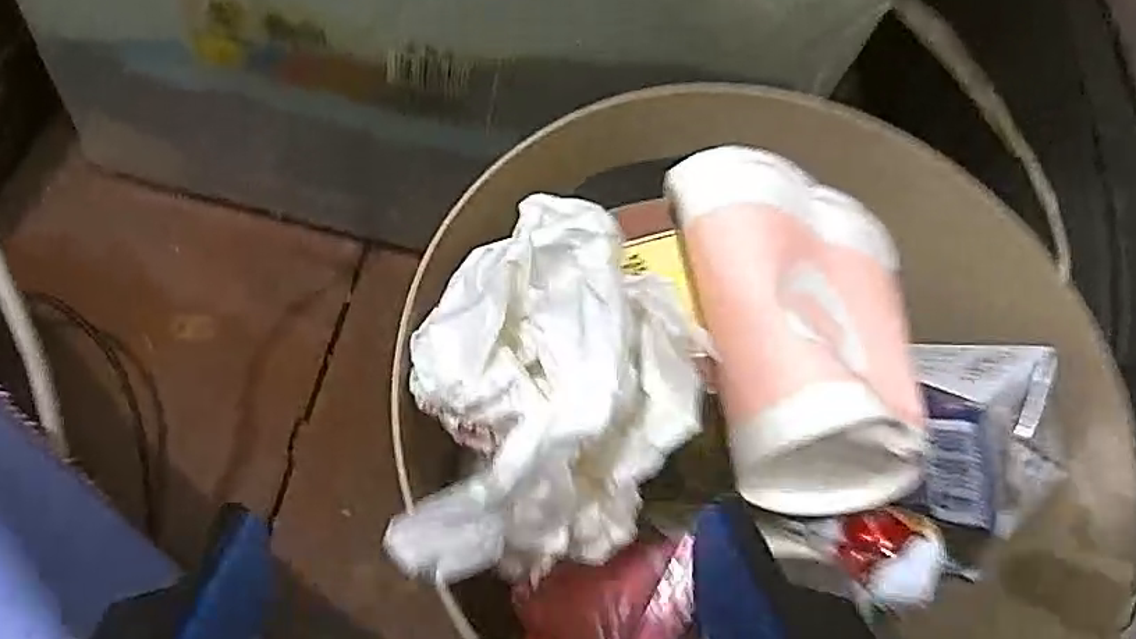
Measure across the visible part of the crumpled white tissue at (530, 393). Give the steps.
Real size ≈ 5.9 cm
Endpoints: (408, 380), (702, 413)
Size in pixels = √((702 − 408)² + (413 − 380)²) = 296 px
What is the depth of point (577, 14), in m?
0.285
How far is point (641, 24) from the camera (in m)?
0.286
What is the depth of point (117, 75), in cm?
37.4
